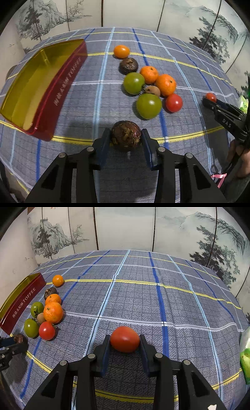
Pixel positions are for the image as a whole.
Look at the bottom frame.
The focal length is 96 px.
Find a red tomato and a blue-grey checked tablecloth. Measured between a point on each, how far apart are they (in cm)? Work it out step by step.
Red tomato: pixel (125, 339), depth ~ 10.0 cm
Blue-grey checked tablecloth: pixel (140, 300), depth ~ 17.6 cm
Gap in the image plane ~ 5.9 cm
Depth gap = 17.6 - 10.0 = 7.6 cm
Straight-line distance = sqrt(gap in the image plane**2 + depth gap**2) = sqrt(5.9**2 + 7.6**2) = 9.6 cm
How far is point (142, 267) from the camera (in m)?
0.271
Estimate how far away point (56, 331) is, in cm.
13.5
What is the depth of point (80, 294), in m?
0.195
